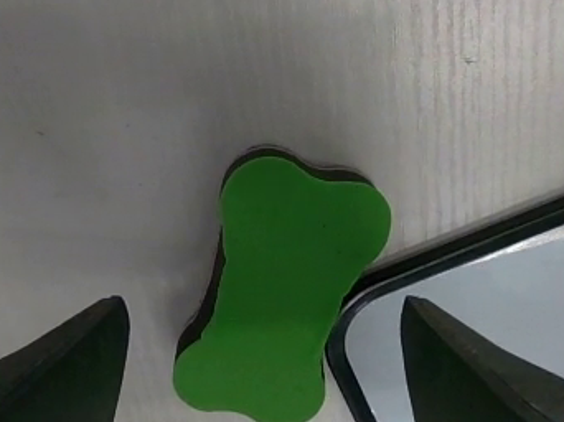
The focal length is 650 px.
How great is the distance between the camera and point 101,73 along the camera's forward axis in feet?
0.503

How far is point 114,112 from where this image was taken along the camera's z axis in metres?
0.156

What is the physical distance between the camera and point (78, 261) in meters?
0.169

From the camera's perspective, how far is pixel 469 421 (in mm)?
99

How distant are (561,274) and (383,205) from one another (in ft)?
0.188

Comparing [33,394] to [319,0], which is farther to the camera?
[319,0]

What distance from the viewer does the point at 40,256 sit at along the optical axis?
16.9 centimetres

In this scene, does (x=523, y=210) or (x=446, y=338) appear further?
(x=523, y=210)

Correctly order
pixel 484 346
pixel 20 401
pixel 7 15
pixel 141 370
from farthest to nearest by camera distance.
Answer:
pixel 141 370
pixel 7 15
pixel 484 346
pixel 20 401

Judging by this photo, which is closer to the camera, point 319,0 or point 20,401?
point 20,401

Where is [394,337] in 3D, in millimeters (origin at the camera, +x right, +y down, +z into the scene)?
(31, 35, 179)

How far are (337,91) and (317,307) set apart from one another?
53mm

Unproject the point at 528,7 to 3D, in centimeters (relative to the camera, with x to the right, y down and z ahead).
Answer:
(5.6, -4.6, 15.0)

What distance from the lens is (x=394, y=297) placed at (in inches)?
6.86

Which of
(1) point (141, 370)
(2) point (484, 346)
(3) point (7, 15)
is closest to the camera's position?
(2) point (484, 346)

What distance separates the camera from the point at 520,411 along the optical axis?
8.3cm

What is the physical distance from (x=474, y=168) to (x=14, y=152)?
11.4 centimetres

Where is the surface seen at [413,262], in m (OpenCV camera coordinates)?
(0.034, 0.014, 0.171)

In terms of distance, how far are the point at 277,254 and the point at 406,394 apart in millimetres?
63

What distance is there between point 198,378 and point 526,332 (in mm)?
91

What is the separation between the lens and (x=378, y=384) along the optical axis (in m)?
0.184

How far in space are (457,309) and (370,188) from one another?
4.8 centimetres

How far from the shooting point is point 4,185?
0.162 meters
